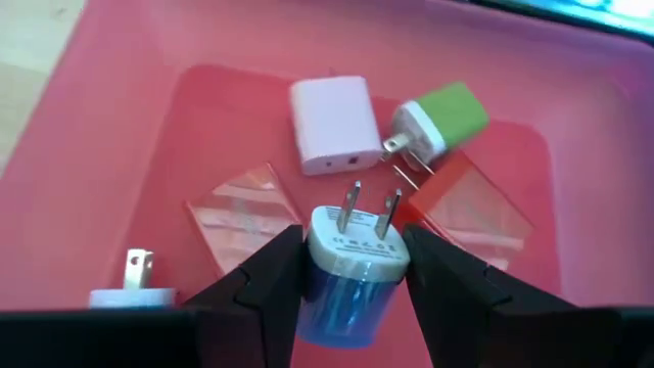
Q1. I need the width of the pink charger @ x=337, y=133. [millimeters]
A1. 41 mm

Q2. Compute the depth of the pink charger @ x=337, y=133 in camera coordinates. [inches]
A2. 6.5 in

